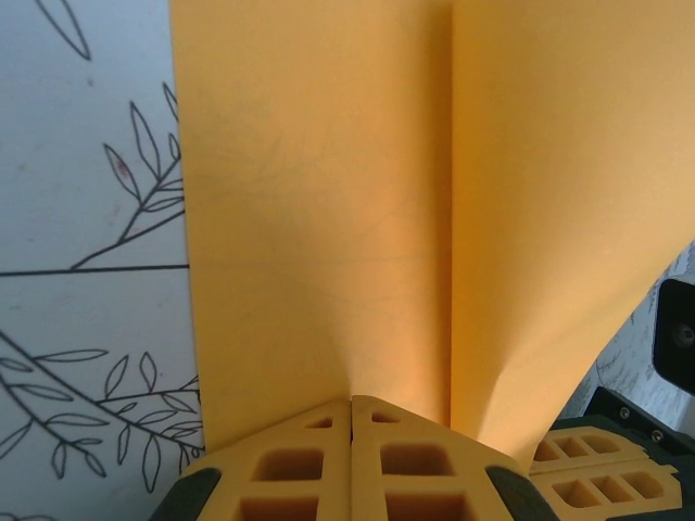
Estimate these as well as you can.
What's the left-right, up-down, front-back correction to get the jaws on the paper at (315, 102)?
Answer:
I'd say 0.2 inches to the left, 2.6 inches up and 0.1 inches forward.
